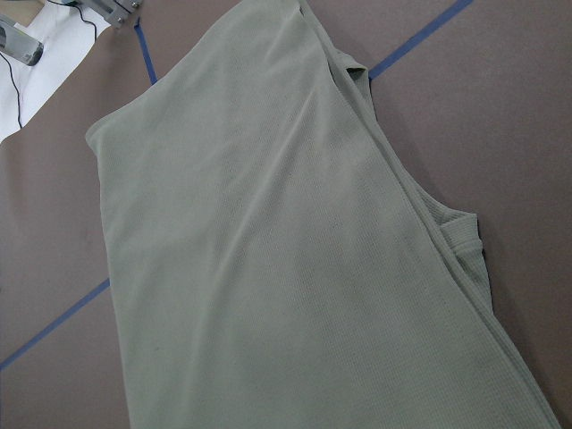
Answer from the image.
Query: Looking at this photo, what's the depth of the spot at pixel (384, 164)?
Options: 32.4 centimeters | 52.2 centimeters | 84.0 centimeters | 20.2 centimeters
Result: 32.4 centimeters
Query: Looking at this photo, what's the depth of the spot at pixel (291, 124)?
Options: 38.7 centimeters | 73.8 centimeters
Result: 38.7 centimeters
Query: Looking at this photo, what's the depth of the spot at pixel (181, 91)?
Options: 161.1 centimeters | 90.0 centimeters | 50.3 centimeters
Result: 50.3 centimeters
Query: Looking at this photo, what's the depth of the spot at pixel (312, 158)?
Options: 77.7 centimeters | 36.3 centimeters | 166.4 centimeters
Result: 36.3 centimeters
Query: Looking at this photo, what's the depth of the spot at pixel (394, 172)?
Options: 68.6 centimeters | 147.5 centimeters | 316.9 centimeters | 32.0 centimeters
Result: 32.0 centimeters
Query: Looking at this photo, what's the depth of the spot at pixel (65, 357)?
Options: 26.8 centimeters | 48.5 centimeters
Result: 48.5 centimeters
